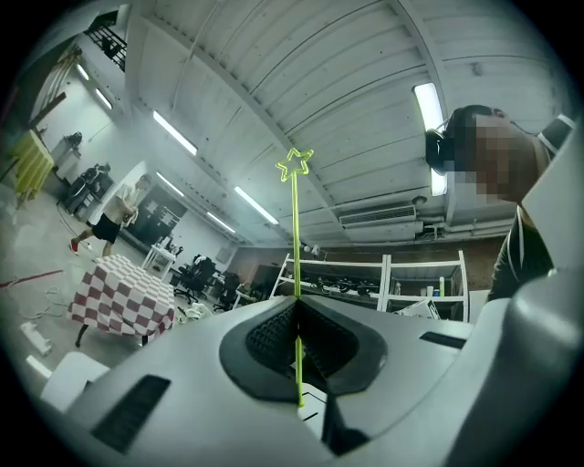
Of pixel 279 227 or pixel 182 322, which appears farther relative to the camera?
pixel 279 227

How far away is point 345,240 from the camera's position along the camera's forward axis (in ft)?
10.546

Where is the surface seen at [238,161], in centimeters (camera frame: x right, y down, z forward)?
(-111.7, -140.4, 250.9)

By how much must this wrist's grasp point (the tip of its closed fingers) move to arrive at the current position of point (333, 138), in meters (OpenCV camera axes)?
(0.516, -1.284, 1.472)

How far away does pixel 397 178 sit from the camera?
164.5 centimetres

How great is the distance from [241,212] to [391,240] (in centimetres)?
419.4

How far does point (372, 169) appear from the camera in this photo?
1715 millimetres

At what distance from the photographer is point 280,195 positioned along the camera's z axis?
2.982 meters

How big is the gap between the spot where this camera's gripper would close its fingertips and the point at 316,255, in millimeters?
2813

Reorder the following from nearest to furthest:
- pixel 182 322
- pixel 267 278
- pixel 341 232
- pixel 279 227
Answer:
pixel 182 322 < pixel 341 232 < pixel 267 278 < pixel 279 227

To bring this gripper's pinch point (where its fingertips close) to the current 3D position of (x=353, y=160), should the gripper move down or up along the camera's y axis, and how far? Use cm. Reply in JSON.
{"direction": "up", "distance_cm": 105.7}

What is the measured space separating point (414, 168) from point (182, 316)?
395.8cm

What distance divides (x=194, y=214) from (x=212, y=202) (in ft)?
4.845

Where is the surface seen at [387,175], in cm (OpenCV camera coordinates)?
(135.2, -80.5, 169.2)

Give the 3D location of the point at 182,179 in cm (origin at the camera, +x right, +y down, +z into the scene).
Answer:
(-392.3, -182.5, 388.8)

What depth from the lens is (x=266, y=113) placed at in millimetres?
1525

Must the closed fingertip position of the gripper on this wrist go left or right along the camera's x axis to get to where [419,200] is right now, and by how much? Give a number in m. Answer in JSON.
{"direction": "right", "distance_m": 1.575}

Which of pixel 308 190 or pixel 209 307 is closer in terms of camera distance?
pixel 308 190

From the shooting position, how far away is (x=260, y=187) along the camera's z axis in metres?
2.978

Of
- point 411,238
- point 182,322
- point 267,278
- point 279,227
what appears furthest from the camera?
point 279,227

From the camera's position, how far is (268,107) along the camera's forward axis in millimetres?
1463

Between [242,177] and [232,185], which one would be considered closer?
[242,177]

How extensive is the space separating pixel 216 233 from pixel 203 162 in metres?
3.533

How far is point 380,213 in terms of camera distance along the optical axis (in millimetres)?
2070

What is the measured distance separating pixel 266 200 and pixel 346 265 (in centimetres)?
232.5

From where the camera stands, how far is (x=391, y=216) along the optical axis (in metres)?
1.944

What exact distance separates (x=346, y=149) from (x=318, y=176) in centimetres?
66.0
